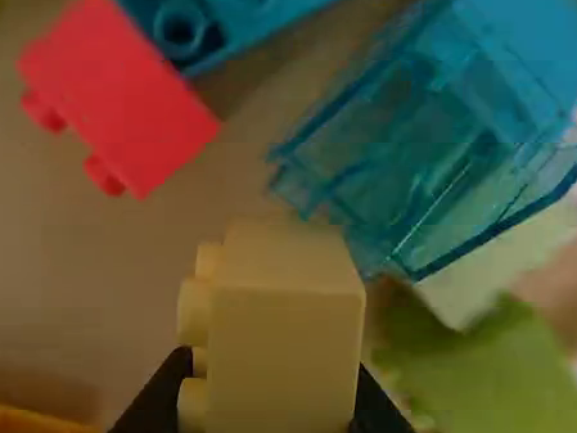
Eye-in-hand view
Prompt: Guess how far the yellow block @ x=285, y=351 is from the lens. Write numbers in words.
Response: Six centimetres.

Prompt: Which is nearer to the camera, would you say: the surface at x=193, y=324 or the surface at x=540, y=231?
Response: The surface at x=193, y=324.

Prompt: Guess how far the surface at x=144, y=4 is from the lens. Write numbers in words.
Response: Nine centimetres.

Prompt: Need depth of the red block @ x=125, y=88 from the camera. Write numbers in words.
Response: Seven centimetres.

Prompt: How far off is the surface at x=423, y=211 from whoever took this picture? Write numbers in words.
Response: Nine centimetres.

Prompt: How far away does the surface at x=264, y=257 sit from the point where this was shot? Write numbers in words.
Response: Seven centimetres.

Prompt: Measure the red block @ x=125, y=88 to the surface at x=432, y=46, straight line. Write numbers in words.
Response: Five centimetres.

